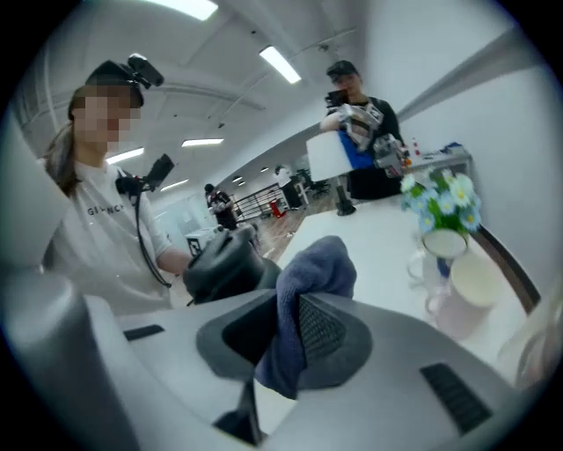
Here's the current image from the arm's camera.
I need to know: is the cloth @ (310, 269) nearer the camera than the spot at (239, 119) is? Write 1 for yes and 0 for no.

1

